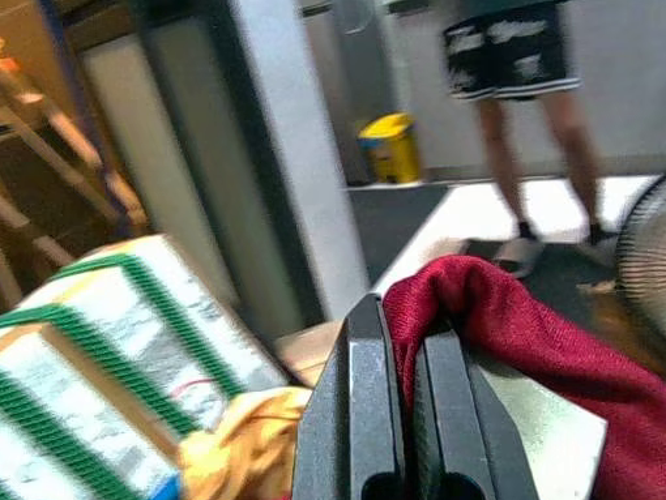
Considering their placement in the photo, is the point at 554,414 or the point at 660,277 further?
the point at 660,277

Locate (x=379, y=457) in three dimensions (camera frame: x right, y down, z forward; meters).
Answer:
(0.006, 0.027, 0.068)

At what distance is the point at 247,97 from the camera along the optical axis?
968mm

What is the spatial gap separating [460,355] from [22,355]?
0.29m

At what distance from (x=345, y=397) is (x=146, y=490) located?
0.29 meters

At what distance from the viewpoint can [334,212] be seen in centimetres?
116.2

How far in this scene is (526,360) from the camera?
0.302 feet

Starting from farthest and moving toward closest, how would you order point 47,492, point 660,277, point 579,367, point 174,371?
point 660,277, point 174,371, point 47,492, point 579,367

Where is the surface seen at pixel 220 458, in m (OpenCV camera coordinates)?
(-0.064, 0.118, 0.301)

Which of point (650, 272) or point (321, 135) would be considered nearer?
point (650, 272)

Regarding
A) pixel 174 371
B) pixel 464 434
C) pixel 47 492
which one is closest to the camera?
pixel 464 434

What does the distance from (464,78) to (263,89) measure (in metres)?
0.51

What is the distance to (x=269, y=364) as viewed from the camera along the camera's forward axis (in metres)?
0.42

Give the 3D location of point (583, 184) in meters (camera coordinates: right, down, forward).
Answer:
(0.585, -0.153, 1.222)

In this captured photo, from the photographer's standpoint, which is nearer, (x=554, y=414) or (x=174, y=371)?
(x=554, y=414)

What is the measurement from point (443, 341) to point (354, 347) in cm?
1.5

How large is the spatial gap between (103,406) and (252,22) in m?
0.83

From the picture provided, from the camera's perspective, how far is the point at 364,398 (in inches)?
2.97

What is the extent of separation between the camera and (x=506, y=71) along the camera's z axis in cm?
116.9

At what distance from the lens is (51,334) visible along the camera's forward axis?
0.31 meters

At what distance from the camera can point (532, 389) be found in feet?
0.30

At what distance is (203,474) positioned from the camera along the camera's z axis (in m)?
0.30

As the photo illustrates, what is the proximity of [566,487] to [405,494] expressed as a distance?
29 mm
